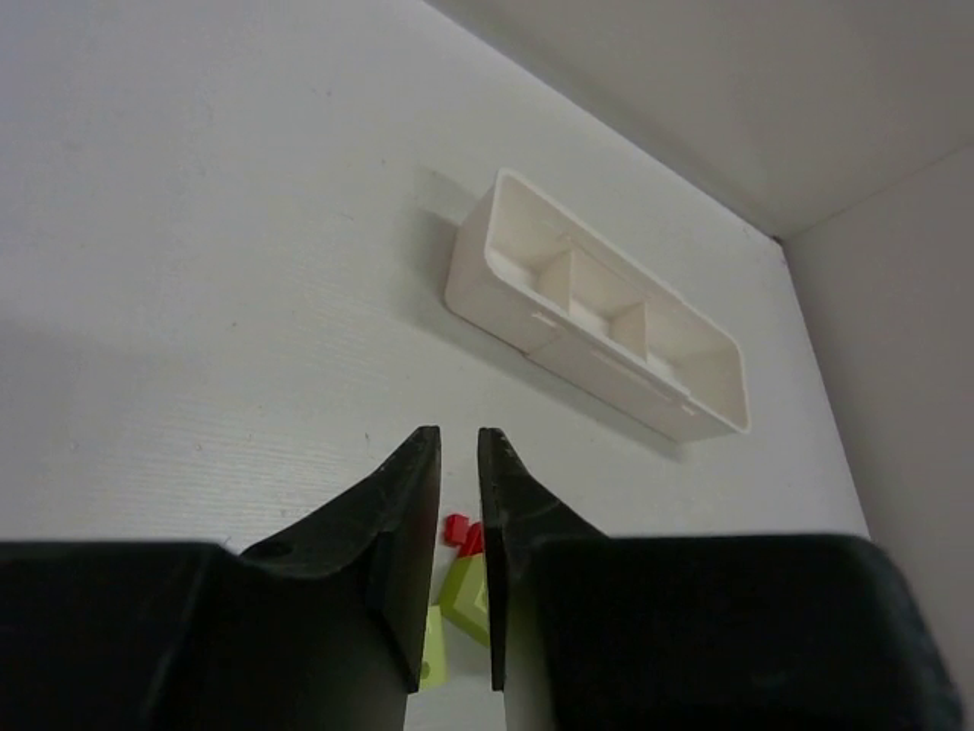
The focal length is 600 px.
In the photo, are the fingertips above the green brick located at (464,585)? yes
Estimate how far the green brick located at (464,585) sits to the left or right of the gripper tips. left by 0.7 centimetres
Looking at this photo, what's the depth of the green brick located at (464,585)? 31.4 centimetres
